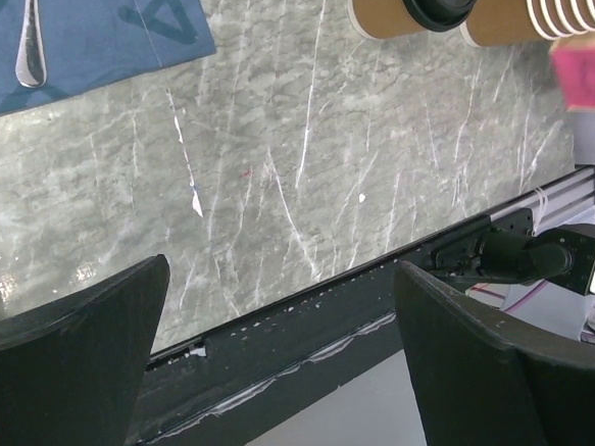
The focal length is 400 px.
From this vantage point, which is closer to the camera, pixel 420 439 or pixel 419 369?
pixel 419 369

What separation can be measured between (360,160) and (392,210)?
0.241 ft

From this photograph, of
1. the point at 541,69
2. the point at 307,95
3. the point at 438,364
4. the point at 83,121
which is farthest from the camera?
the point at 541,69

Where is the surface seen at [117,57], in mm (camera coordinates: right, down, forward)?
(-136, -125, 298)

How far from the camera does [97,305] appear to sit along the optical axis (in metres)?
0.097

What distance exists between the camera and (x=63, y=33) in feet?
0.916

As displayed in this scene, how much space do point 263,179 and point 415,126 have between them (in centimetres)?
20.0

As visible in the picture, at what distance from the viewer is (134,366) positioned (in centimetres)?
11.9

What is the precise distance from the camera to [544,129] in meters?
0.583

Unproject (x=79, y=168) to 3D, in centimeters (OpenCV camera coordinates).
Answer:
(-16.5, -4.1, 29.9)

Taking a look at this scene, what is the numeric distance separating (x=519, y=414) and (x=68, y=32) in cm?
33.9

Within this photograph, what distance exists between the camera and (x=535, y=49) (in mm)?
548

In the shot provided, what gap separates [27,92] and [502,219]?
1.813 ft

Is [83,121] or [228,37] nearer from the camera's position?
[83,121]

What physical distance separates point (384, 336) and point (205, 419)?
218 millimetres

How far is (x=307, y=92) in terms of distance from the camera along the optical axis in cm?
38.5

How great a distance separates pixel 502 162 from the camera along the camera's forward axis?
544 mm

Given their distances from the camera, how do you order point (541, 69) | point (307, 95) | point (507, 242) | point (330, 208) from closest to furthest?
point (307, 95)
point (330, 208)
point (507, 242)
point (541, 69)

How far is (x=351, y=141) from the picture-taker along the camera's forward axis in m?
0.417

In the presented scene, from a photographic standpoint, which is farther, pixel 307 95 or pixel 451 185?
pixel 451 185

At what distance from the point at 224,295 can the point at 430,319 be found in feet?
0.937

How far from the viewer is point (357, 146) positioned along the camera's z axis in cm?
42.2

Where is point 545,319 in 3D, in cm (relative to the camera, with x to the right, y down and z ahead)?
(40.6, 15.8, 65.1)
